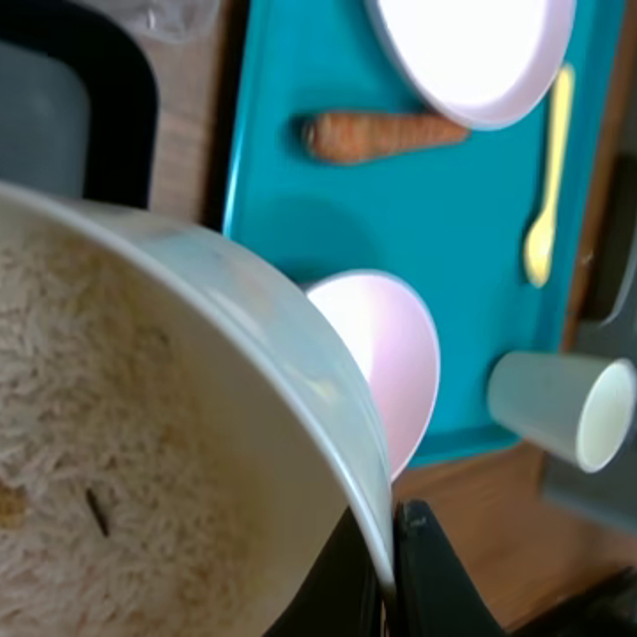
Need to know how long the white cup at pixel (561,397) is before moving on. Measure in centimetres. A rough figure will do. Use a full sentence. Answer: The actual length of the white cup at pixel (561,397) is close to 10 cm.
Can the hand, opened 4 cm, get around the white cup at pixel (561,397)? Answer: no
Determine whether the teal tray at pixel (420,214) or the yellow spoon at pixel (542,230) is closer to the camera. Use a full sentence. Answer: Of the yellow spoon at pixel (542,230) and the teal tray at pixel (420,214), the one nearer the lens is the teal tray.
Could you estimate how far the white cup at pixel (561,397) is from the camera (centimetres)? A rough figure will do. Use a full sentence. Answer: Measured from the camera, the white cup at pixel (561,397) is 38 cm away.
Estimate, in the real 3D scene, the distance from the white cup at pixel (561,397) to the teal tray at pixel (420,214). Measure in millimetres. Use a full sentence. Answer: Measured point to point, the white cup at pixel (561,397) and the teal tray at pixel (420,214) are 151 mm apart.
